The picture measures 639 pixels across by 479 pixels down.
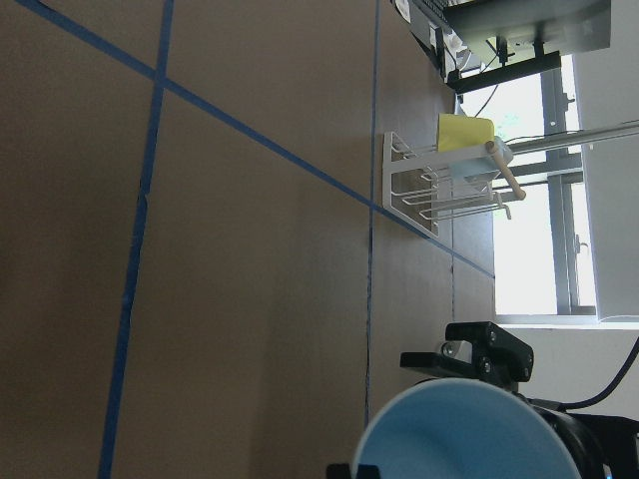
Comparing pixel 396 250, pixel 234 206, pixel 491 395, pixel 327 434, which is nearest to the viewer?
pixel 491 395

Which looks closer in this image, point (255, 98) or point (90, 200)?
point (90, 200)

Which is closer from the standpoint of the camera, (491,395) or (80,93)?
(491,395)

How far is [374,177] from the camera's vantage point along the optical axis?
2.384ft

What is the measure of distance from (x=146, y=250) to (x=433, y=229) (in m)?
0.680

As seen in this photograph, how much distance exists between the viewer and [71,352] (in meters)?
0.309

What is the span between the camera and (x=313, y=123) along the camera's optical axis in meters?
0.586

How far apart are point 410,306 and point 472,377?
513 millimetres

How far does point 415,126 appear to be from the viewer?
90.2 centimetres

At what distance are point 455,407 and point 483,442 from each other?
25 millimetres

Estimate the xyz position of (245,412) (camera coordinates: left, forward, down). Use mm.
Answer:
(71, 443, 163)

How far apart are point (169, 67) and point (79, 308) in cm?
21.5

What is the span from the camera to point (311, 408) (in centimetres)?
53.6

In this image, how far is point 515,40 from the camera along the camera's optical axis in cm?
115.9

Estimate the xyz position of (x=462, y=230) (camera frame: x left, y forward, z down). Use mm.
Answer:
(-345, 1122, -29)

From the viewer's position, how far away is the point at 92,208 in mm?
329

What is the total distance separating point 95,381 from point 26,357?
51 mm

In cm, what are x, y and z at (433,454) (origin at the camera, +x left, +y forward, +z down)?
(-6.1, 24.8, 11.4)

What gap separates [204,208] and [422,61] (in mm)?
725

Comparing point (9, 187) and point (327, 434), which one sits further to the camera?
point (327, 434)

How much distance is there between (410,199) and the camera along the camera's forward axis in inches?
33.25

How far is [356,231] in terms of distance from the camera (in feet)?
2.180

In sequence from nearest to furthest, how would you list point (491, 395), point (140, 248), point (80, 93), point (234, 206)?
point (491, 395)
point (80, 93)
point (140, 248)
point (234, 206)
